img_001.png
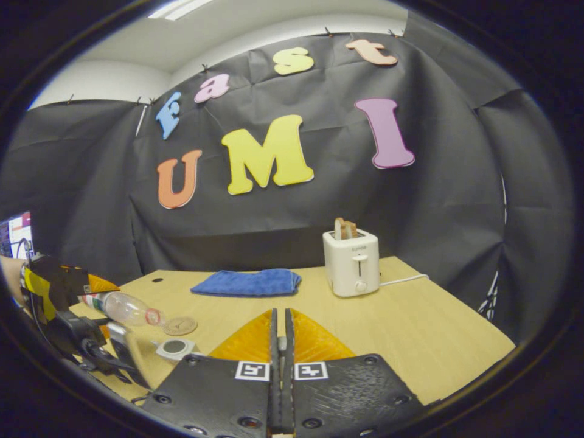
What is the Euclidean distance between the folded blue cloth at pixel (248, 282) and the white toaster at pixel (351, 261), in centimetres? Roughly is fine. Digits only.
36
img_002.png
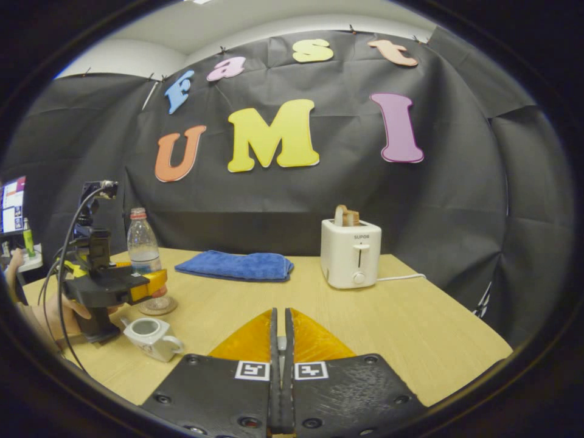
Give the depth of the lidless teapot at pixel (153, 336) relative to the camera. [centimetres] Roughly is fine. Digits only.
16
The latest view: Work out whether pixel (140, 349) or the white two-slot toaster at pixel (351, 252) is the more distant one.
white two-slot toaster at pixel (351, 252)
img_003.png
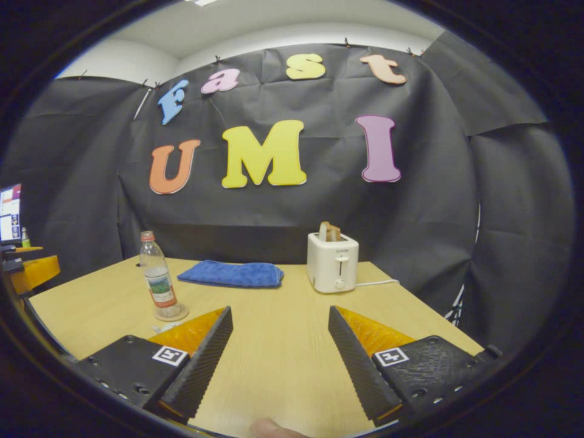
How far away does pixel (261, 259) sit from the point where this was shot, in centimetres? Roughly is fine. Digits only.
85
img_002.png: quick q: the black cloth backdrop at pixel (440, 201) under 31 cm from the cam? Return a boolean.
false
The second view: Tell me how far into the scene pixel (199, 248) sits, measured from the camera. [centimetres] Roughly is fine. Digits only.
86
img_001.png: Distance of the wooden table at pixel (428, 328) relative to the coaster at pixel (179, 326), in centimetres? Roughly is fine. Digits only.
56
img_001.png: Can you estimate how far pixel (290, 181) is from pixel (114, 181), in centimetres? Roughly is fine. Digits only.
109
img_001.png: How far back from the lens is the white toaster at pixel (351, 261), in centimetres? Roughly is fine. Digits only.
45
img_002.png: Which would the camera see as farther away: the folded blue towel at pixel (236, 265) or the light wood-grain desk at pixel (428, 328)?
folded blue towel
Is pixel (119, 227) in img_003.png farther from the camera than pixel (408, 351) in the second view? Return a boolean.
true
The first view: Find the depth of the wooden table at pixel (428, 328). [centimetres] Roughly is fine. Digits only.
26
